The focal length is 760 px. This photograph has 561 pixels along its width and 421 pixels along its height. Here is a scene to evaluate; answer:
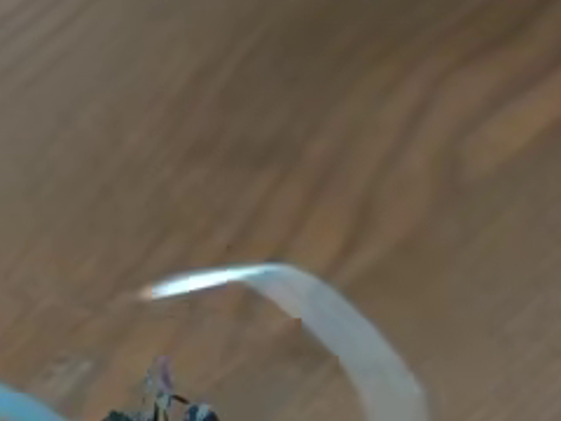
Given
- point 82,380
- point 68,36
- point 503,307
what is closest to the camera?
point 503,307

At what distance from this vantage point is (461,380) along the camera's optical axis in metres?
0.311

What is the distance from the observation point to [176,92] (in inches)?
14.75

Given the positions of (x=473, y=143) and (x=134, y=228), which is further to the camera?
(x=134, y=228)

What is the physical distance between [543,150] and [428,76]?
55 mm

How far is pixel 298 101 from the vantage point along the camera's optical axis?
0.355 metres

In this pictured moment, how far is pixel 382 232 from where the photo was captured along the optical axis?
1.088ft

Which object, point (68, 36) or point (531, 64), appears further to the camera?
point (68, 36)

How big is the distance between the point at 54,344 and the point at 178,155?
11.3cm

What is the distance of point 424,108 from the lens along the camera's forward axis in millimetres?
337

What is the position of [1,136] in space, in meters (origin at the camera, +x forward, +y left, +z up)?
(0.402, 0.155, 0.041)

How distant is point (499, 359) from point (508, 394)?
1.3 cm

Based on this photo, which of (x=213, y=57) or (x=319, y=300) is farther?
(x=213, y=57)

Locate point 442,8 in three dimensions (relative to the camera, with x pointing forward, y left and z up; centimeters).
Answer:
(34.3, -6.8, 8.7)

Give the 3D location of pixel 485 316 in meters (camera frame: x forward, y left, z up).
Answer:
(0.314, -0.077, -0.041)

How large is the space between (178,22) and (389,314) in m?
0.178

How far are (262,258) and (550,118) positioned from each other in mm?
129

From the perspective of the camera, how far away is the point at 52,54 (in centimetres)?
40.2

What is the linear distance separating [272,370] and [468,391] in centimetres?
7.9

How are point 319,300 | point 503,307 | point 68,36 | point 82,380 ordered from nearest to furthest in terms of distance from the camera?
point 503,307
point 319,300
point 82,380
point 68,36

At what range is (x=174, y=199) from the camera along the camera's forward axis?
36.4 centimetres

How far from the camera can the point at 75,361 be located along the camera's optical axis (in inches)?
14.24

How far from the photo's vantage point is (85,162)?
38.2 centimetres
